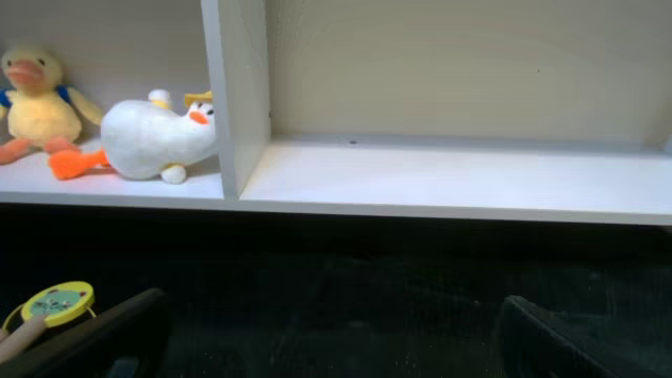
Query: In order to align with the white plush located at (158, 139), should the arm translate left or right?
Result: Left.
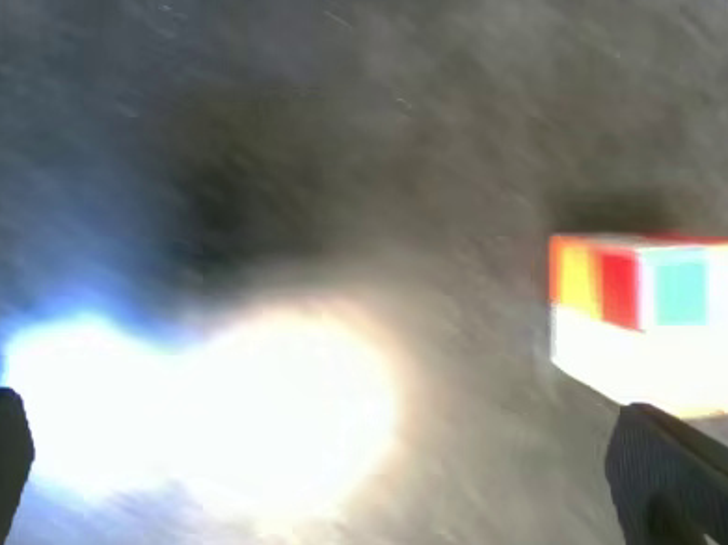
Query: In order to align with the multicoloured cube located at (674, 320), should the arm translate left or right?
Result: Right.
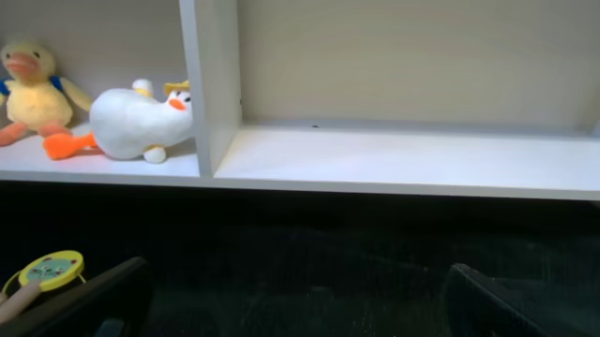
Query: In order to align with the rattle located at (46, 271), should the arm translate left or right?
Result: Left.
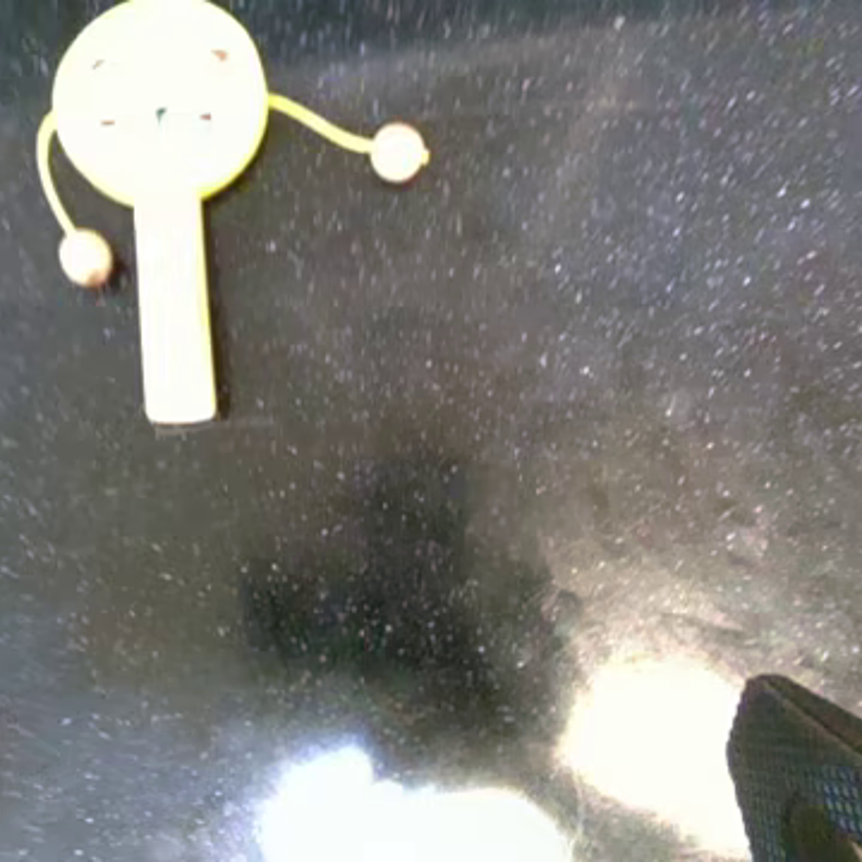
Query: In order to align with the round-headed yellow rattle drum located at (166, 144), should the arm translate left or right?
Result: Left.
